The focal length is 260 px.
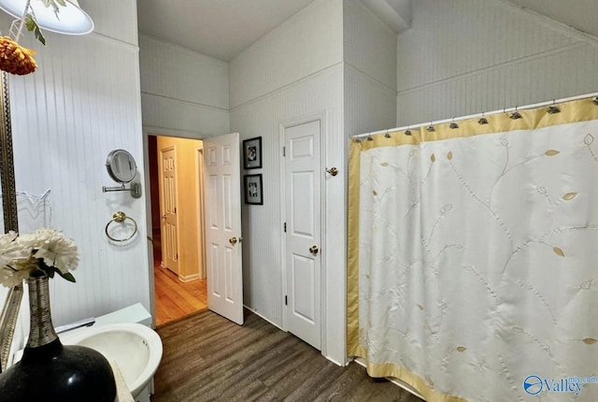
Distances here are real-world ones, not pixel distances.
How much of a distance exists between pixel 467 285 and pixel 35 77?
2.59 metres

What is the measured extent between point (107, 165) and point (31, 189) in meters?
0.35

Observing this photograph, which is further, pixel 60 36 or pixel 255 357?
pixel 255 357

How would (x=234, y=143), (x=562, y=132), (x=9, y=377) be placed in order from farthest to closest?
1. (x=234, y=143)
2. (x=562, y=132)
3. (x=9, y=377)

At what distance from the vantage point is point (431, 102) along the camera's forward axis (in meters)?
2.34

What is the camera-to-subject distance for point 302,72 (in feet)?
7.03

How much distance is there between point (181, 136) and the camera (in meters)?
2.62

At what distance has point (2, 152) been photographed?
112 cm

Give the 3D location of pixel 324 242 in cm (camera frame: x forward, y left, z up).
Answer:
(209, -21, -34)

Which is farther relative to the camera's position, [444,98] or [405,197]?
[444,98]

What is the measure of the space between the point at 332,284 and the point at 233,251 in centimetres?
109

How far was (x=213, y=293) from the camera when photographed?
289 cm

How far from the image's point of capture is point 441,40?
2258 mm

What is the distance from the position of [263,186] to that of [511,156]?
1.95 m

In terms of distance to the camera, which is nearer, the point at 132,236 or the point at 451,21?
the point at 132,236

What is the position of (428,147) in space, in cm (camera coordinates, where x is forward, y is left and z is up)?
(157, -80, 33)

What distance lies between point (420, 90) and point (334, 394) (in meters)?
2.61

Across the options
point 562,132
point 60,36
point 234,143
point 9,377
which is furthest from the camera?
point 234,143

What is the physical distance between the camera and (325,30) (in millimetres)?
1950

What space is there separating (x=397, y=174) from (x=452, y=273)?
0.69 m

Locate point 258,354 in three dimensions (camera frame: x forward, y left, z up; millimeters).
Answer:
(2146, 342, -1293)

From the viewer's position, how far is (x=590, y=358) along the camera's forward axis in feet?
3.76

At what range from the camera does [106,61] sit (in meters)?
1.54
